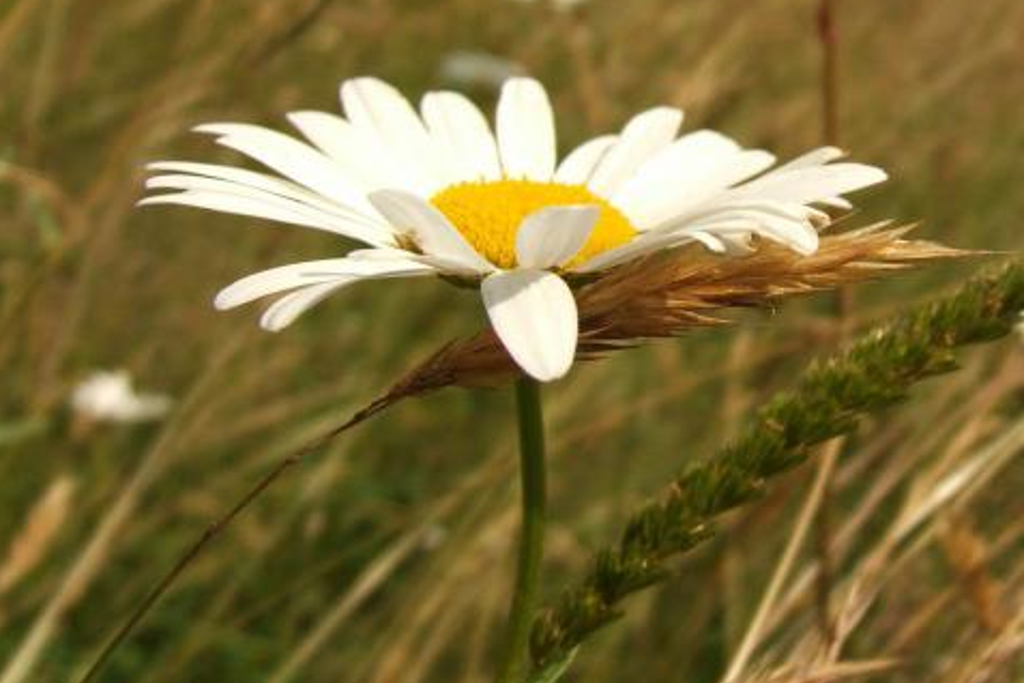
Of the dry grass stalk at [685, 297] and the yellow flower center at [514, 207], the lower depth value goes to the dry grass stalk.
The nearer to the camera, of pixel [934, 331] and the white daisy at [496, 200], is pixel [934, 331].
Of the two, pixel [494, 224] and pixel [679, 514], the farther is pixel [494, 224].
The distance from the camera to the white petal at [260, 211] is 14.7 cm.
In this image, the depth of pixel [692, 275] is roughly 14.2 cm.
